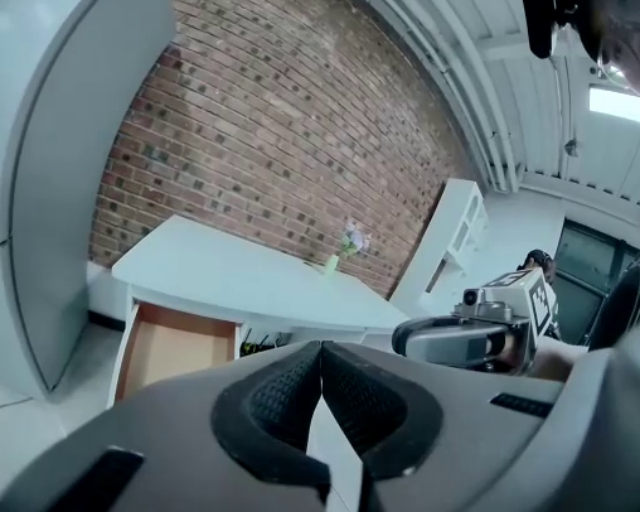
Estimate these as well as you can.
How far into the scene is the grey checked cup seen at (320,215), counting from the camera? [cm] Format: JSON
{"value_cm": null}
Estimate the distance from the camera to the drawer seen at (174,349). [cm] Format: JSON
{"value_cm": 47.7}
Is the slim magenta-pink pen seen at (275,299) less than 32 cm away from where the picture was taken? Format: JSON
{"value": null}
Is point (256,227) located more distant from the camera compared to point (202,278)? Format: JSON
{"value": true}
